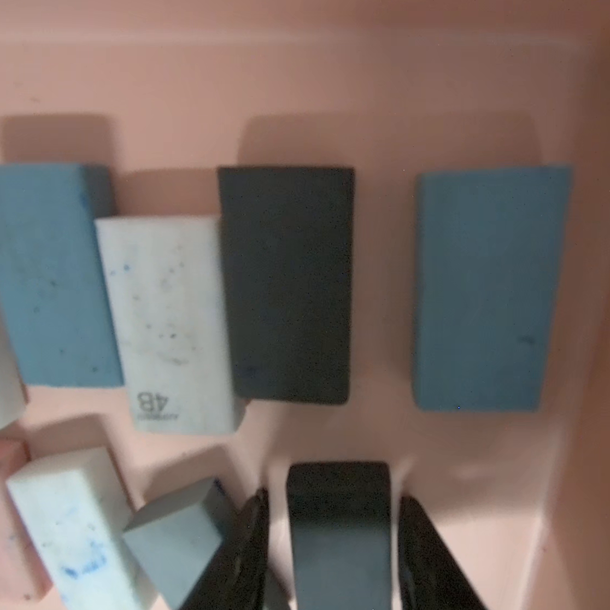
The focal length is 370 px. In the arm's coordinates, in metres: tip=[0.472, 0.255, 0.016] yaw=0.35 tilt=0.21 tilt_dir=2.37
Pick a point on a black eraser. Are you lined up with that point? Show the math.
Black eraser: pixel (335, 544)
Spot straight below the gripper: (339, 514)
Error right in the picture ≈ 0.000 m
Error up in the picture ≈ 0.000 m
Picture right, in the arm's axes = (cos(yaw), sin(yaw)) = (cos(0.35), sin(0.35)) = (0.939, 0.343)
Picture up, in the arm's axes = (-sin(yaw), cos(yaw)) = (-0.343, 0.939)
Move = error right * picture right + error up * picture up = 0.000 * (0.939, 0.343) + 0.000 * (-0.343, 0.939) = (0.000, 0.000) m
Target = tip + move = (0.472, 0.255) + (0.000, 0.000) = (0.472, 0.255) m
Distance to move = sqrt(0.000^2 + 0.000^2) = 0.000 m
Lined up (within 0.02 m)? 0.000 < 0.02, so yes
